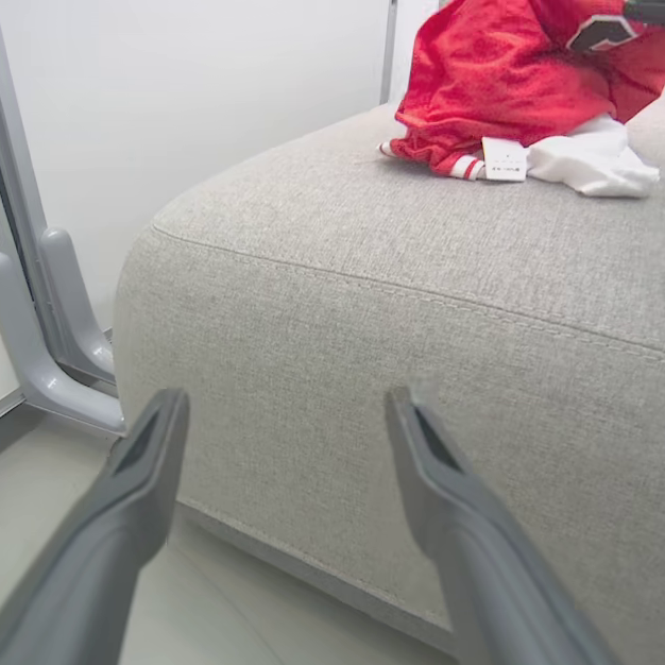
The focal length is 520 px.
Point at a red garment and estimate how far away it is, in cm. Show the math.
Position in the image: (531, 65)
Endpoints: (409, 87), (662, 87)
Span in pixels = 662 − 409 = 253 px
Real span ≈ 16.6 cm
Distance from the camera = focal length × real span / span in pixels = 520 × 16.6 / 253 = 34.1 cm
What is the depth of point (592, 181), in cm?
30.0
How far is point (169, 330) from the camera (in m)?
0.345
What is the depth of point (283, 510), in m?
0.362
